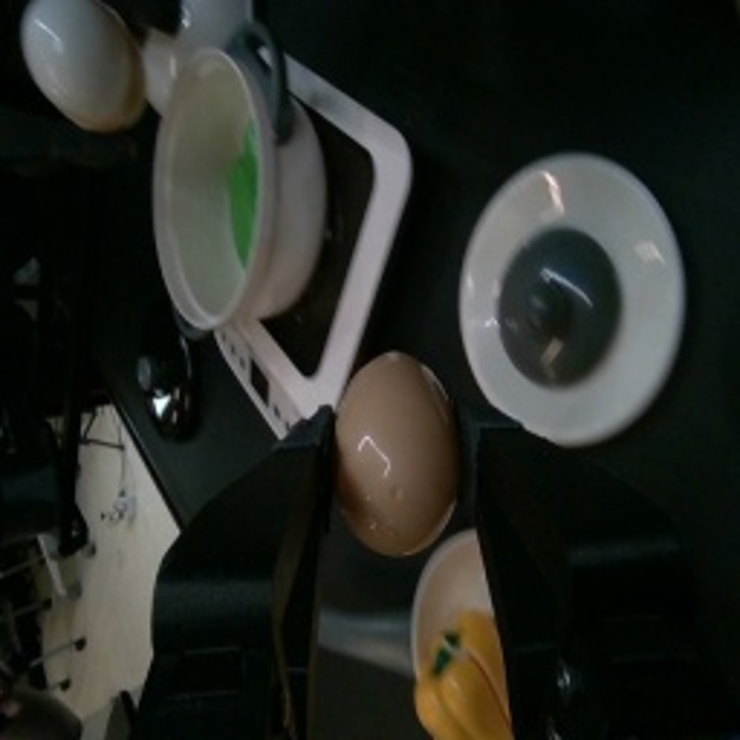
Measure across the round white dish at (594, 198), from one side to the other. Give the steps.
True size ≈ 9.6 cm
Edge pixels: (461, 299), (683, 299)
Size in pixels = 683 - 461 = 222 px
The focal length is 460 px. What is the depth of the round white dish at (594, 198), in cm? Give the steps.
Depth = focal length · true size / size in pixels = 460 · 9.6 / 222 = 19.9 cm
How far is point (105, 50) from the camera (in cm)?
19.7
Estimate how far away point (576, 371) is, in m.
0.201
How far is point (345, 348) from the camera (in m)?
0.268
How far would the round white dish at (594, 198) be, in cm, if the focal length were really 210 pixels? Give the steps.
Depth = focal length · true size / size in pixels = 210 · 9.6 / 222 = 9.1 cm
